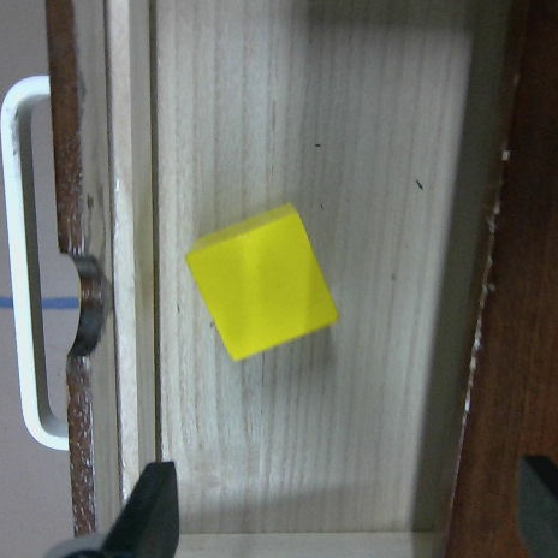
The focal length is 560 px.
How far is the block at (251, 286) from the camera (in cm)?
22.8
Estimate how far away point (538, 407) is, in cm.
20.9
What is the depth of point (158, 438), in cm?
29.3
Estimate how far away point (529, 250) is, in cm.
19.4
